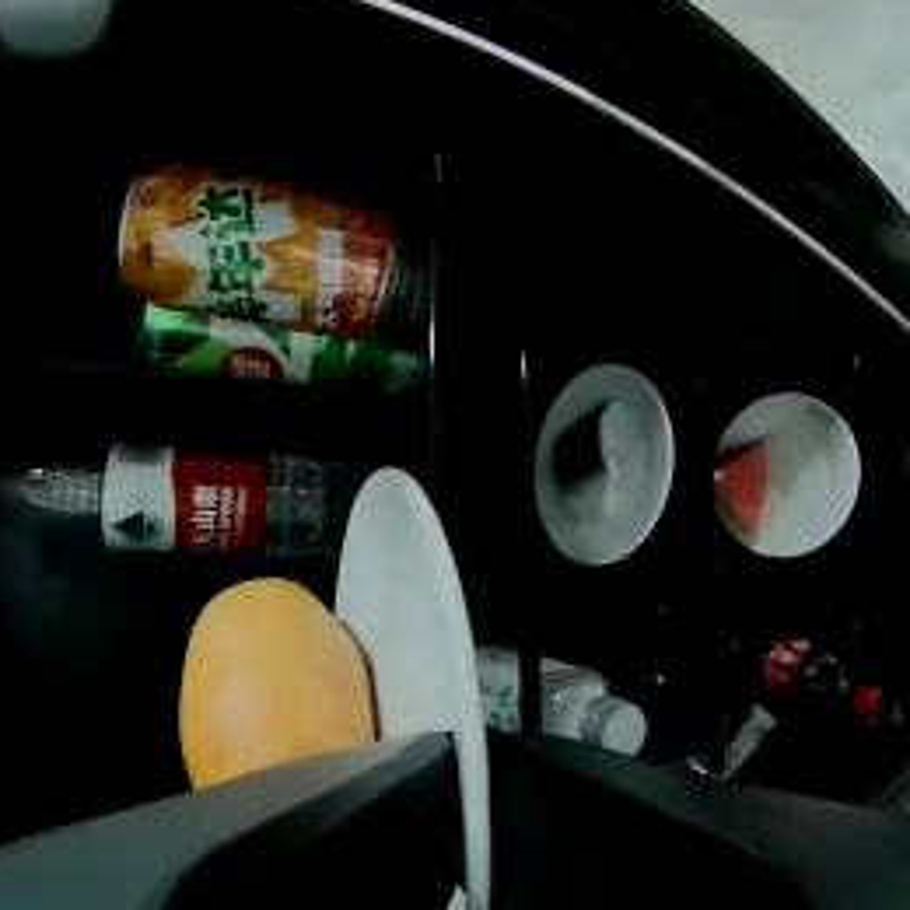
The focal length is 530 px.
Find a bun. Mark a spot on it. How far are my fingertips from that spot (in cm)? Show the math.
Where the fingertips would meet: at (474, 728), depth ≈ 11.0 cm
Bun: at (271, 680), depth ≈ 12.5 cm
Forward = object depth - fingertip depth = 12.5 - 11.0 = 1.5 cm
Right of the fingertips ≈ -5.0 cm
Down from the fingertips ≈ -0.4 cm
Straight-line distance = sqrt(forward^2 + right^2 + down^2) = sqrt(1.5^2 + (-5.0)^2 + (-0.4)^2) = 5.2 cm
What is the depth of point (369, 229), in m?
0.218
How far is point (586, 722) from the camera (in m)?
0.311
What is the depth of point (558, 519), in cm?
40.2
